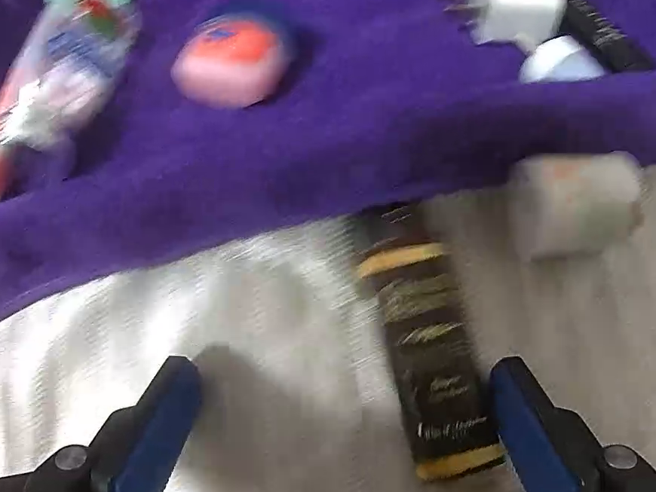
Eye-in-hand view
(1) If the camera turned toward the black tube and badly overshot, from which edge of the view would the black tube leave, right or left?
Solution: Left
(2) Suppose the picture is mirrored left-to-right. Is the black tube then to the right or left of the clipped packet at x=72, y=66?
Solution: Left
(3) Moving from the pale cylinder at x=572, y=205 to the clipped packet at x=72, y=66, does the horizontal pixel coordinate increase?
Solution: No
